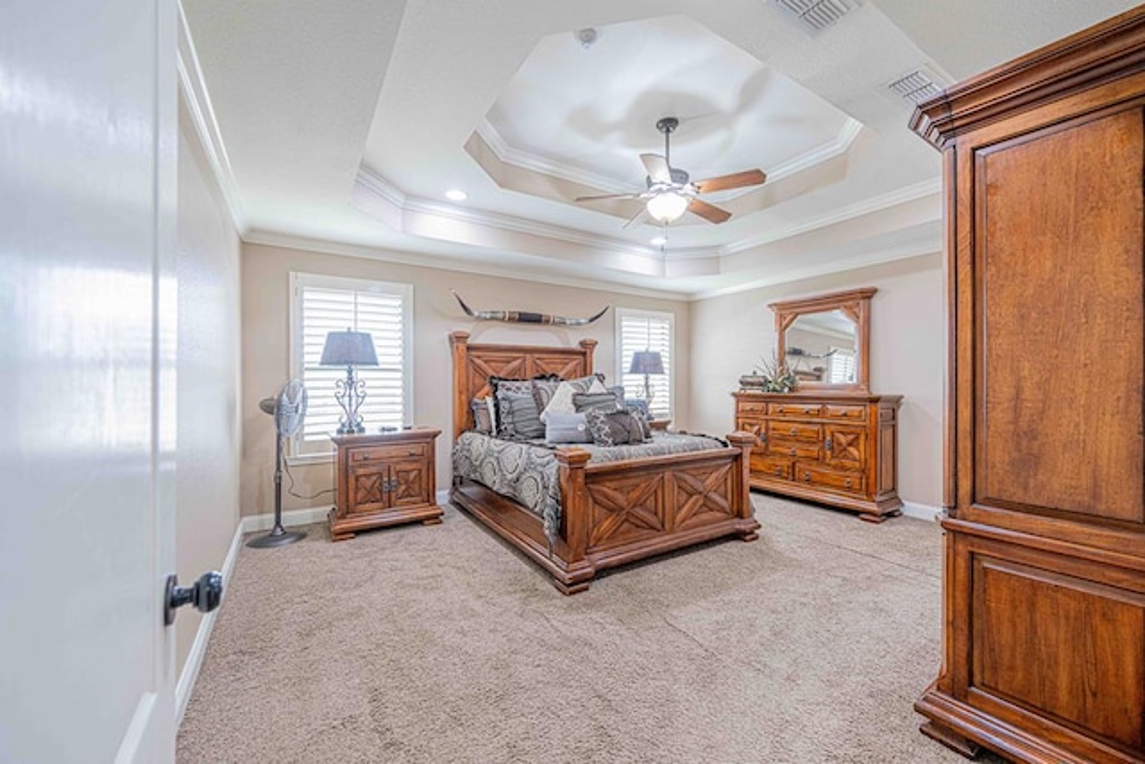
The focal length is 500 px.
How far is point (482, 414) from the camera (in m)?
4.832
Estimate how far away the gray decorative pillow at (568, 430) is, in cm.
403.9
